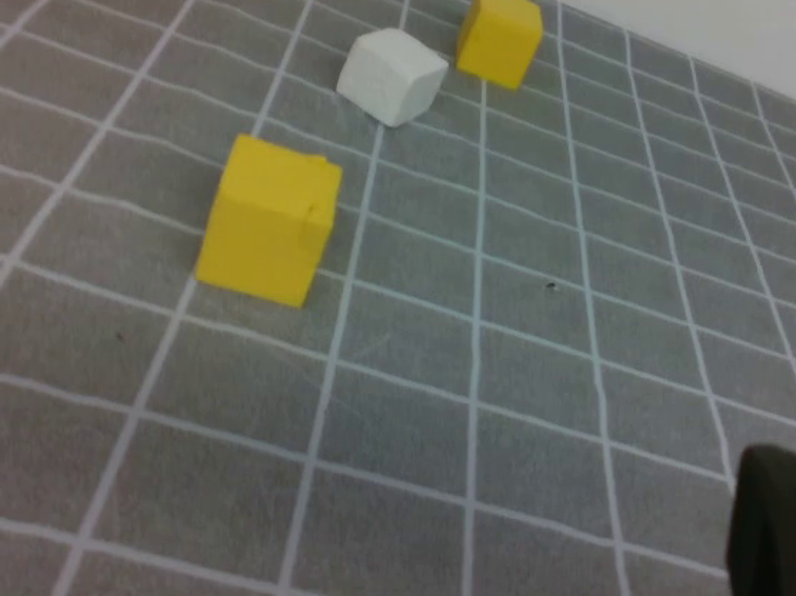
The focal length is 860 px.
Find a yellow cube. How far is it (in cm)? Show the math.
Location: (275, 207)
Edges: (250, 294), (290, 150)
Size in the image = sqrt((290 - 250)^2 + (294 - 150)^2) = 149 px
Real size: about 4.7 cm
Depth = focal length * real size / size in the image = 860 * 4.7 / 149 = 27.1 cm
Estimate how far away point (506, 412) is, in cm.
27.9
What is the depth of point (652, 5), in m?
0.559
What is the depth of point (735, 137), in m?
0.511
